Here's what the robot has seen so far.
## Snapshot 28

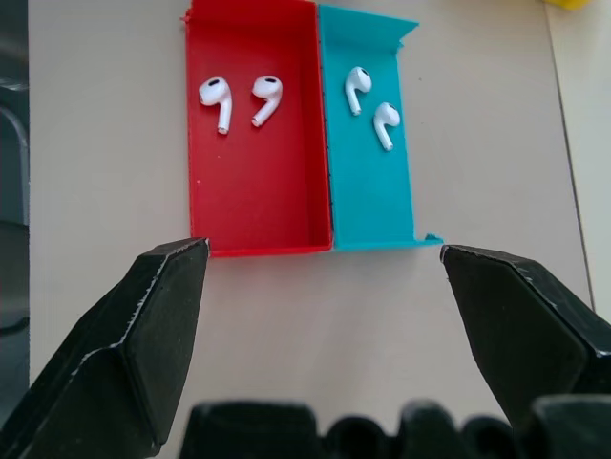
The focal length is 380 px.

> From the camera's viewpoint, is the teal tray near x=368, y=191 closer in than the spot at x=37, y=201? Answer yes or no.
no
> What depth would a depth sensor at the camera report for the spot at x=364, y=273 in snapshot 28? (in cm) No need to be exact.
24 centimetres, roughly.
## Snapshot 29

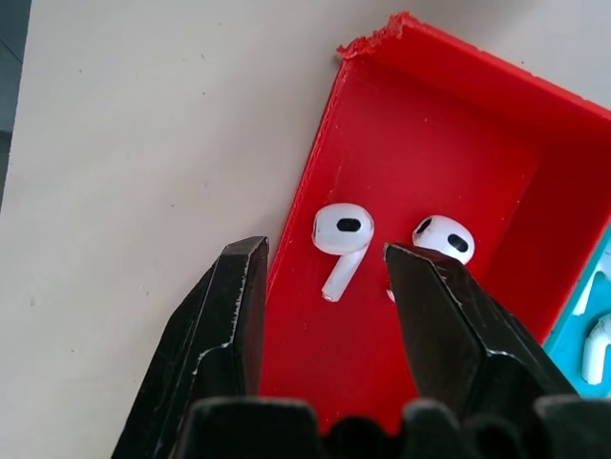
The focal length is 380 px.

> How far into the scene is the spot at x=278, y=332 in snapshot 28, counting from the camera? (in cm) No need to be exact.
That's 22 centimetres.
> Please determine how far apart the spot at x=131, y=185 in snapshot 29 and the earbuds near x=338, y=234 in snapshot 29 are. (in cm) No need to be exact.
Roughly 6 centimetres in a straight line.
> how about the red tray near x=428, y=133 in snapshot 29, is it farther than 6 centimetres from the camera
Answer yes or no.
yes
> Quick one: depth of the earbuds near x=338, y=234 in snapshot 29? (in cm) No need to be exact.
11 centimetres.
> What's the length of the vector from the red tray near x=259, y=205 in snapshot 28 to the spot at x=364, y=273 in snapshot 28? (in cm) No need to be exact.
About 8 centimetres, straight-line.
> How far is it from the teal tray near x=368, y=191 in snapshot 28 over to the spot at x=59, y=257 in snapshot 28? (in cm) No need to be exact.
That's roughly 18 centimetres.
